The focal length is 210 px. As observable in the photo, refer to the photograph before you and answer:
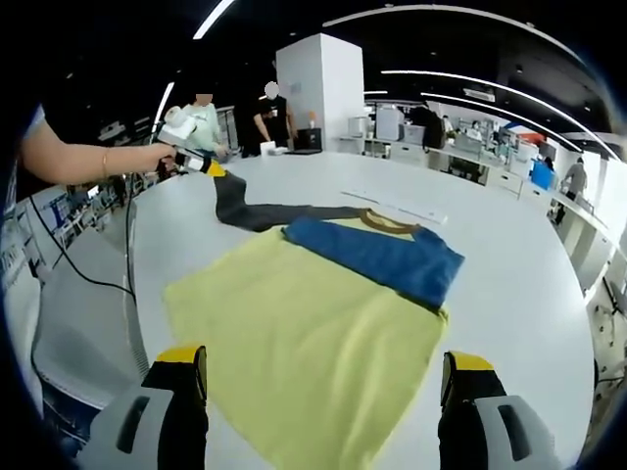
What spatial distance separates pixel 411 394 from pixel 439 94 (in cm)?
717.2

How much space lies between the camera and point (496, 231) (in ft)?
1.282

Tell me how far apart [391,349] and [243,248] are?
0.300m

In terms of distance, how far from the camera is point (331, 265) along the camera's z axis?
0.316m

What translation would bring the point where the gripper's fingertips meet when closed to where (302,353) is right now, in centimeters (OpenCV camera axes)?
(-3.2, 4.9, 7.2)

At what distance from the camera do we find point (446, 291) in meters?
0.248

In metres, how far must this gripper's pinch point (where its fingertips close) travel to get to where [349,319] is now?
0.110

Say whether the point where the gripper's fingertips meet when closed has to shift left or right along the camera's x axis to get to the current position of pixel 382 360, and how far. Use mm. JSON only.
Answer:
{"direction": "right", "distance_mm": 50}

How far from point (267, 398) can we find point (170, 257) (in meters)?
0.365

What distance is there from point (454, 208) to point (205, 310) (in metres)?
0.628

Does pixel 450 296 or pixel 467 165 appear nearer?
pixel 450 296

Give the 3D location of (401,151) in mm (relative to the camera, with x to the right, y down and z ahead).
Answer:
(918, -1213, 2080)

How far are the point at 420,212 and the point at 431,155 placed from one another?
2.195 m

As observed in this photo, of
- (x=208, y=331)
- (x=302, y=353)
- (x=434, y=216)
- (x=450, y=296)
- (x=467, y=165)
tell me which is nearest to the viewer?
(x=302, y=353)

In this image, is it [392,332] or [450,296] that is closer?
[392,332]

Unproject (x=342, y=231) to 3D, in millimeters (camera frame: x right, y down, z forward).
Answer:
(38, -45, 393)

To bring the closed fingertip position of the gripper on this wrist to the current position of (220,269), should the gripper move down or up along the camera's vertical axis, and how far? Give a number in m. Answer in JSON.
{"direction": "up", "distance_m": 0.031}

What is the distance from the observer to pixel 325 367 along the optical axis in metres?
0.186

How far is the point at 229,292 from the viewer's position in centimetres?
27.7

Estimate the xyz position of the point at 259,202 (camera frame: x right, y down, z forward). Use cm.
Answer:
(-18.1, -15.1, 56.0)

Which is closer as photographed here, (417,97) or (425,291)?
(425,291)

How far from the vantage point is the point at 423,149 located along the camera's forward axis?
1.889 meters

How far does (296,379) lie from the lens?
17.6 centimetres

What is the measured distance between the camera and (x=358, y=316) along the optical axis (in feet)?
0.777

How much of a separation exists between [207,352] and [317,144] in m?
2.955

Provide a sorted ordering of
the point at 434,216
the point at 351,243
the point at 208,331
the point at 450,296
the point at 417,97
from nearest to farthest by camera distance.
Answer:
the point at 208,331 → the point at 450,296 → the point at 351,243 → the point at 434,216 → the point at 417,97

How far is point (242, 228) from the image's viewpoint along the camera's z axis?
1.425 feet
